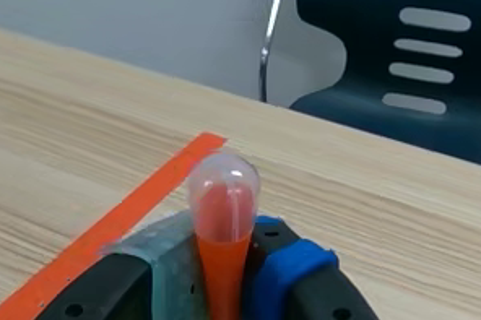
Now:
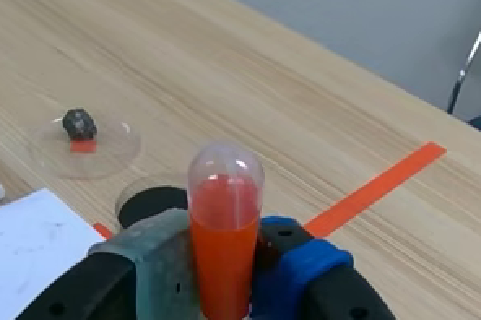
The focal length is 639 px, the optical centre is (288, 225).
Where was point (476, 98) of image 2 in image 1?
[292, 77]
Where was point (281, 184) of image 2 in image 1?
out of view
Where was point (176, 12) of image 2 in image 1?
out of view
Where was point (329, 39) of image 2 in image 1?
[111, 46]
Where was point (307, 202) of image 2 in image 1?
[11, 266]
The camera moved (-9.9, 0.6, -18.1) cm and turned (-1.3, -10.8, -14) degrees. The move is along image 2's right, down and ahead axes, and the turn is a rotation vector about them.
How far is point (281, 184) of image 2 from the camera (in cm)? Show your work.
Same point in image 1: out of view, so can't triangulate
Depth by eye: about 55.0 cm
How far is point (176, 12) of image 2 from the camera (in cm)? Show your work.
Same point in image 1: out of view, so can't triangulate
Depth by eye: about 76.0 cm
